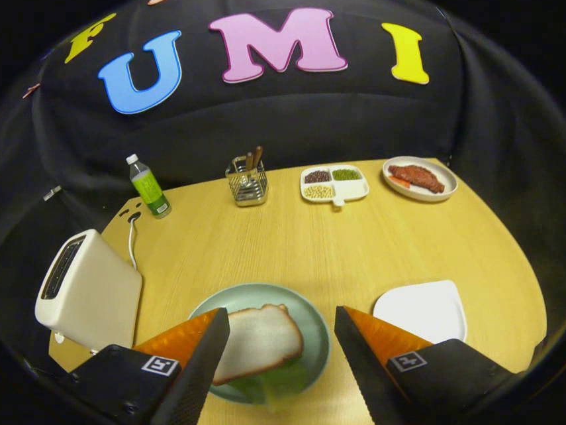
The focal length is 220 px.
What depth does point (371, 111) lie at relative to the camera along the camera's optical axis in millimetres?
600

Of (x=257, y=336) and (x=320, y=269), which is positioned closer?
(x=257, y=336)

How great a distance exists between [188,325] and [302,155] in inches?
26.44

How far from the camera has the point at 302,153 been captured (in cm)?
69.3

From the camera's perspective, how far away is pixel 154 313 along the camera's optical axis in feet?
0.944

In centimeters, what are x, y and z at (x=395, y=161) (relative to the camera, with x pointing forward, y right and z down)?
(55.9, 32.6, -17.6)

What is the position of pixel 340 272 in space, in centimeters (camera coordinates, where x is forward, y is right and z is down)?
(31.8, 9.0, 10.5)

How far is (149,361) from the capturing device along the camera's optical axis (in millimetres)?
56

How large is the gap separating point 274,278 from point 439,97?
35.40 inches

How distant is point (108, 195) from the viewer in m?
0.755

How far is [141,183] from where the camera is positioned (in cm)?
50.0

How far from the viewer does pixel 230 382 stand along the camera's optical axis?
0.572ft

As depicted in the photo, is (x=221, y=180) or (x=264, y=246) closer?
(x=264, y=246)

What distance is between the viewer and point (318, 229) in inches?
16.26

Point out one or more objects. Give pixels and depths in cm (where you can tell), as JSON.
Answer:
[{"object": "metal utensil holder", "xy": [246, 182], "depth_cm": 49.9}, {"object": "pale green plate", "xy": [317, 325], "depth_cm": 23.5}, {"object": "small bottle", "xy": [149, 187], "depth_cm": 51.9}, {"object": "white toaster", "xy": [89, 292]}, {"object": "white tray", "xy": [423, 307], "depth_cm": 22.5}, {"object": "wooden desk", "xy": [331, 246], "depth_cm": 37.0}]

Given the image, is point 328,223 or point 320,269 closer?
point 320,269

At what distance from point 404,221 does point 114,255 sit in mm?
552

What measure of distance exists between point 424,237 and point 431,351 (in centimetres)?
34.4
